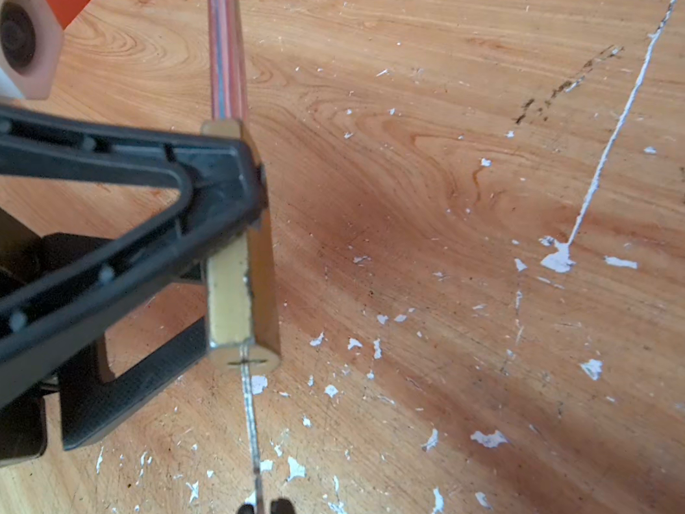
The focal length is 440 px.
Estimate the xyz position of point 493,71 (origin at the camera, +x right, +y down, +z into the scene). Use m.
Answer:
(0.078, -0.094, 0.260)

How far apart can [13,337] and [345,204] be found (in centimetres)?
19.6

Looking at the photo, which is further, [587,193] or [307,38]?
[307,38]

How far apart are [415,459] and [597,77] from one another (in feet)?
0.627

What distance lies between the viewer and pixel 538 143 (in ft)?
0.759

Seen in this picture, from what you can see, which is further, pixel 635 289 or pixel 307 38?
pixel 307 38

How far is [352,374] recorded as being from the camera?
200mm

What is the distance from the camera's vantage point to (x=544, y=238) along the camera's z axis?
0.683 ft

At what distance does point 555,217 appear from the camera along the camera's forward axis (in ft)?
0.694

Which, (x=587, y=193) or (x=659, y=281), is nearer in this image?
(x=659, y=281)

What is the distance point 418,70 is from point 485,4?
0.179ft

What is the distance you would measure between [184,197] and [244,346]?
0.093ft

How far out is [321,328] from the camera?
0.215 metres

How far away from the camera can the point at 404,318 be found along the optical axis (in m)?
0.207

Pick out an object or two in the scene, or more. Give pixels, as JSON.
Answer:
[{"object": "keyhole", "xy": [248, 364]}]

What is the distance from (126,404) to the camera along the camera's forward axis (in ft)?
0.400

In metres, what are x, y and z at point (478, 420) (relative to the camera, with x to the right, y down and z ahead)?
(0.051, 0.060, 0.180)

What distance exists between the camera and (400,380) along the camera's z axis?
7.64 inches
